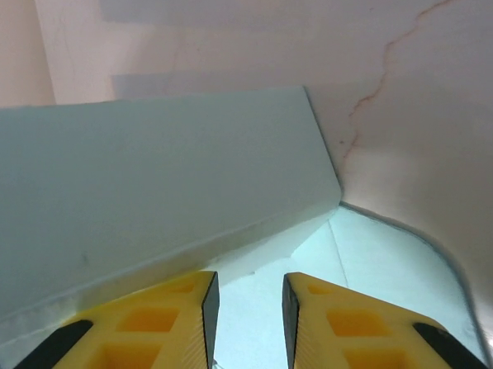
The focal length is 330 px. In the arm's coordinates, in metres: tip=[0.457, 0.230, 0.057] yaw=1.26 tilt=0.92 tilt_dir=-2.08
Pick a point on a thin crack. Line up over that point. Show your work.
Thin crack: at (386, 75)
Spot straight below the gripper: (337, 243)
Error right in the image: about 0.012 m
Error up in the image: about 0.058 m
Image right, in the arm's axes = (cos(yaw), sin(yaw)) = (cos(1.26), sin(1.26)) = (0.306, 0.952)
Image up, in the arm's axes = (-sin(yaw), cos(yaw)) = (-0.952, 0.306)
Move = error right * image right + error up * image up = 0.012 * (0.306, 0.952) + 0.058 * (-0.952, 0.306) = (-0.052, 0.029) m
Goal = tip + move = (0.457, 0.230) + (-0.052, 0.029) = (0.405, 0.259) m
Length of the move = sqrt((-0.052)^2 + 0.029^2) = 0.060 m
Lined up already (within 0.02 m)? 0.060 >= 0.02, so no
